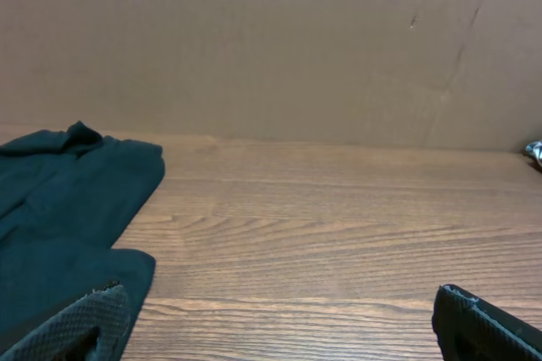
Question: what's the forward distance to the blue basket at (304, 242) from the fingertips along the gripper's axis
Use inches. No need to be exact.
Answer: I don't see any blue basket in this image.

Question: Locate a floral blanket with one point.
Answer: This image doesn't seem to have a floral blanket in it.

